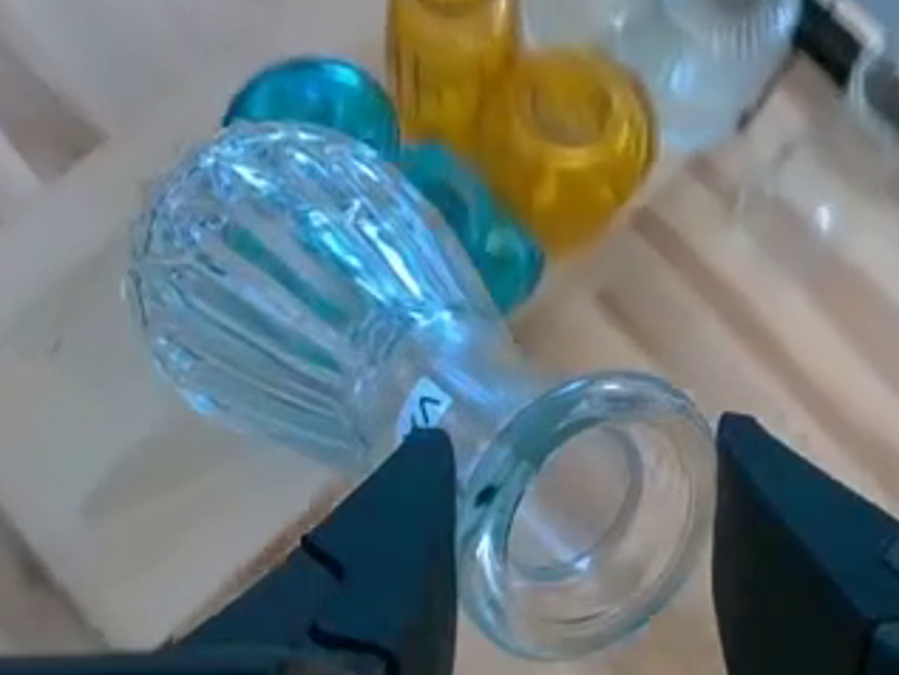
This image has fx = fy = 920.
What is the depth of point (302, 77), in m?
0.35
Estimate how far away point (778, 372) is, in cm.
46.5
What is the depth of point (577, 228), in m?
0.37
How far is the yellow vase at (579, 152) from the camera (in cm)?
35.0
